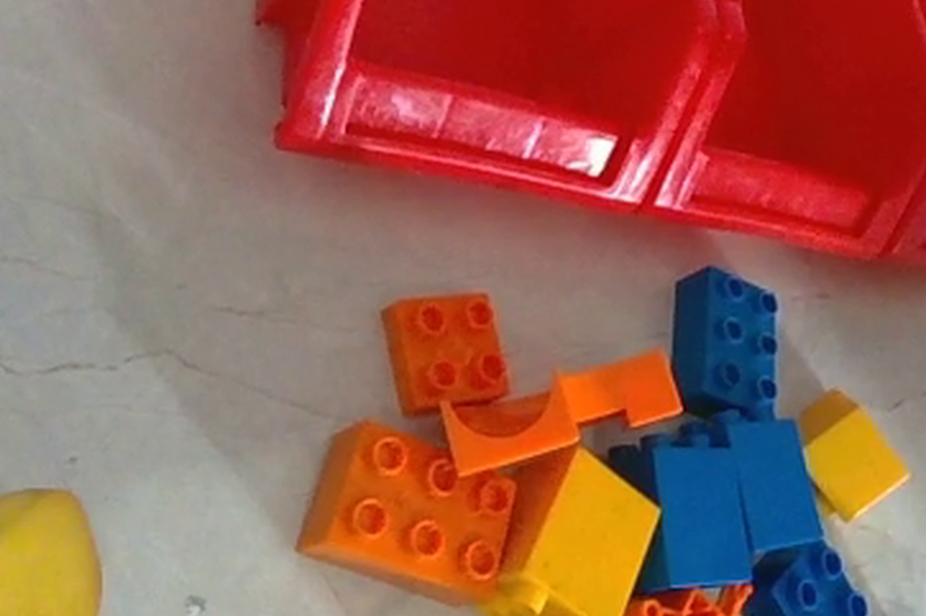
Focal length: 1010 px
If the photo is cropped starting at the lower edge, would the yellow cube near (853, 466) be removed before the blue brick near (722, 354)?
yes
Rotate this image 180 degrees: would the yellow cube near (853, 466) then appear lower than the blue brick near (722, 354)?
no
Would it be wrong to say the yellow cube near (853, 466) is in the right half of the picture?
no
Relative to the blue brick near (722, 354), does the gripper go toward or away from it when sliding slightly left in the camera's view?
away from
